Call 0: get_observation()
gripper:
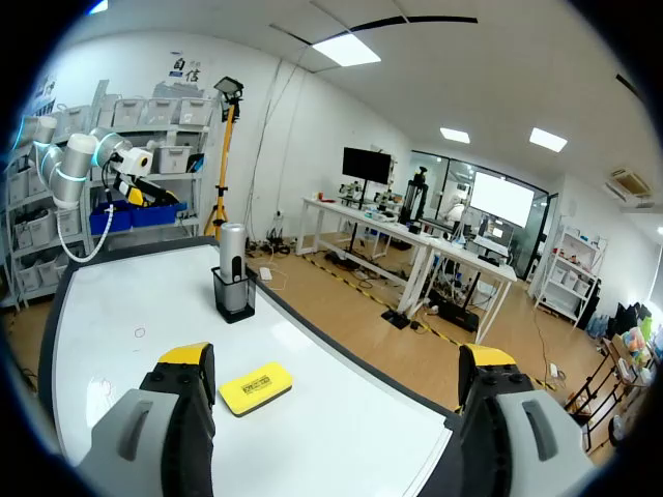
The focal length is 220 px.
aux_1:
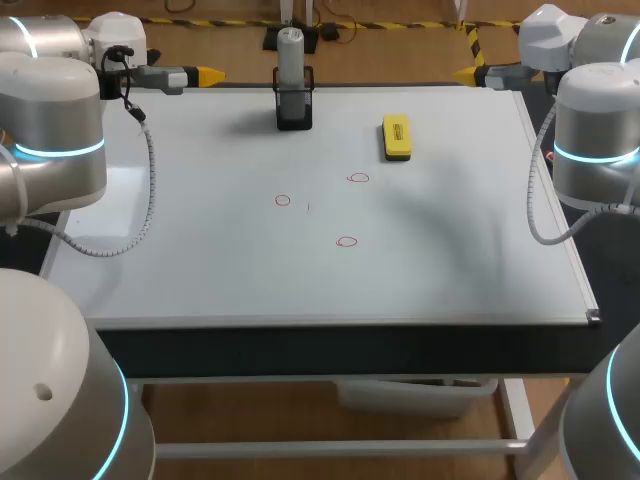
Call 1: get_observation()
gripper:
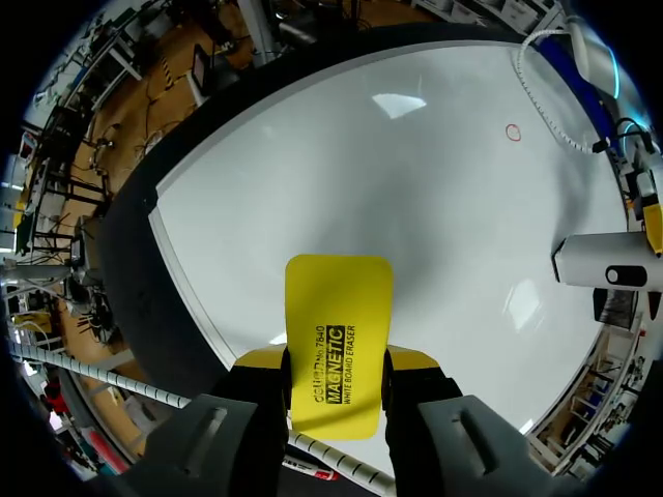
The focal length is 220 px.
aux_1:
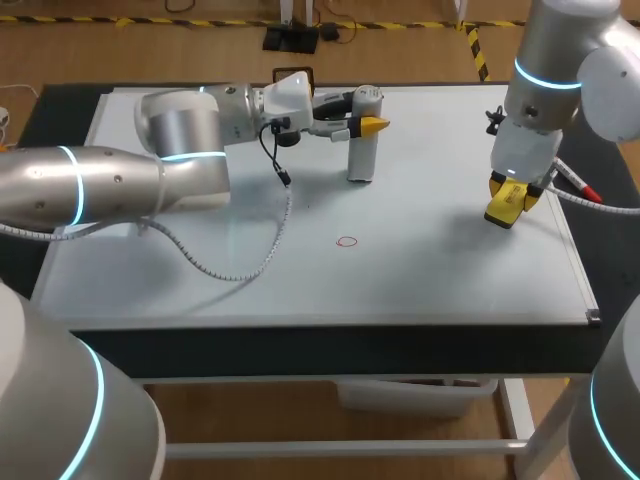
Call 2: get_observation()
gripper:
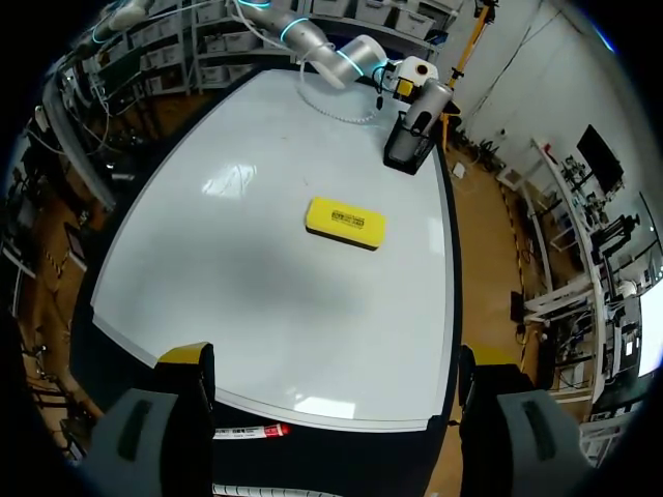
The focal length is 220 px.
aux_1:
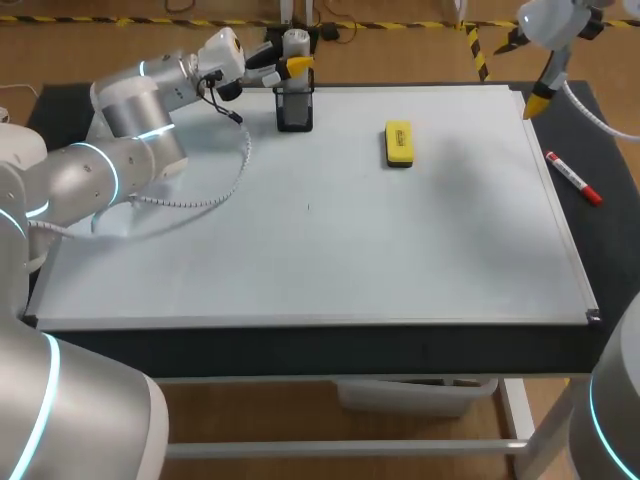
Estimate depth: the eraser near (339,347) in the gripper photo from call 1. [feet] 0.3 feet
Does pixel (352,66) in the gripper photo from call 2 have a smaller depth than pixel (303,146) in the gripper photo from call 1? Nope
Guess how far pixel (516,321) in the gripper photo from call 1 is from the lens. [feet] 0.5 feet
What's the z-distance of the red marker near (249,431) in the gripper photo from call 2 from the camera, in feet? 0.6 feet
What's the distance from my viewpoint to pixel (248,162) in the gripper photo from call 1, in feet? 0.5 feet
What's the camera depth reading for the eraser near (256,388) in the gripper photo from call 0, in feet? 0.8 feet
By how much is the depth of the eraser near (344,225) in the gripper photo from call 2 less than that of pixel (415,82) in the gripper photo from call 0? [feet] 6.3 feet
